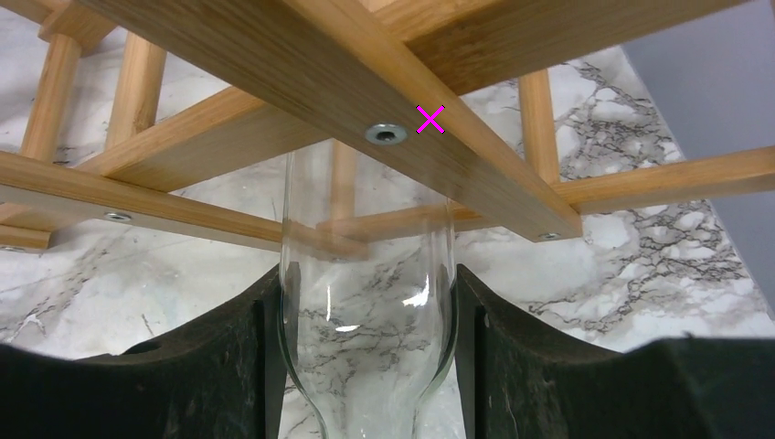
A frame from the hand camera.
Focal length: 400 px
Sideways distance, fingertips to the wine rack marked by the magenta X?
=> right by 0.5 inches
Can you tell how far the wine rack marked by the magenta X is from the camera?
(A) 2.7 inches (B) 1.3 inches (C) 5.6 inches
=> (A) 2.7 inches
